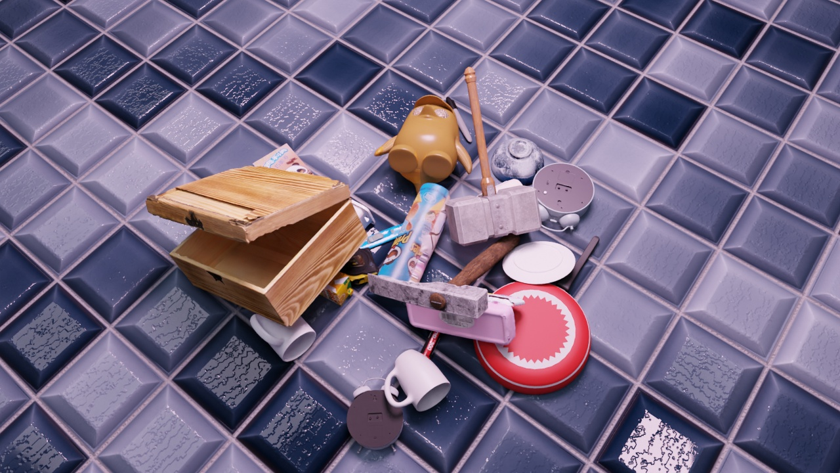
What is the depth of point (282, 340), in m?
1.030
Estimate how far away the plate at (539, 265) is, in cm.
113.6
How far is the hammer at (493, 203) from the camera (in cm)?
112.9
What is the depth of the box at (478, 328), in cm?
106.5
